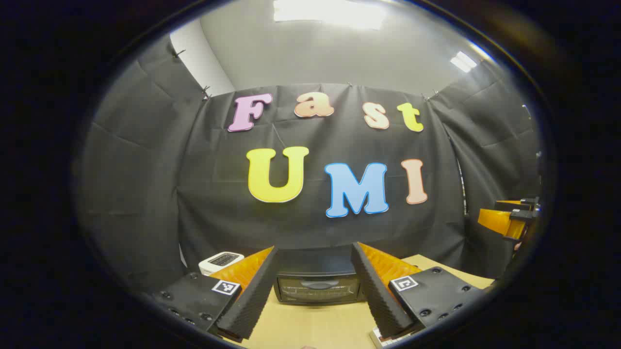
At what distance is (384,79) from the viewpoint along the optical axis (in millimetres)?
1663

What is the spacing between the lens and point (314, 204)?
0.78 metres

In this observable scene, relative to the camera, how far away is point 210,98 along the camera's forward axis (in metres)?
0.96

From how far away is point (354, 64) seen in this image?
1544 mm

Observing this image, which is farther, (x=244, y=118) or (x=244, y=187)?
(x=244, y=118)

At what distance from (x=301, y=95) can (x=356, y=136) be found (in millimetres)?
554

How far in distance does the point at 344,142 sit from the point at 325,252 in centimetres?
70.5

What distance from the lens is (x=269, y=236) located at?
73.8cm

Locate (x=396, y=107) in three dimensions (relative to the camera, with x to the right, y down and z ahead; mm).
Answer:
(658, -614, 948)

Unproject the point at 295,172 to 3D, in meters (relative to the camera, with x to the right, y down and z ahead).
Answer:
(-0.082, -0.031, 0.803)

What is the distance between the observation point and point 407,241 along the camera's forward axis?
2.404 feet

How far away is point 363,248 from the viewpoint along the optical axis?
0.434 feet

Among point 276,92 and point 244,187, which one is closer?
point 244,187

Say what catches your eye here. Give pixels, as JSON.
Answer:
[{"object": "table", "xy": [310, 325]}]

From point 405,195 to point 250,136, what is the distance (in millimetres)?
1035

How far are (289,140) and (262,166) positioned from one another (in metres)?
0.23

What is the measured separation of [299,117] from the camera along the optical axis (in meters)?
0.93

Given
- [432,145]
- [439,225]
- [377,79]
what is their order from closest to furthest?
1. [439,225]
2. [432,145]
3. [377,79]
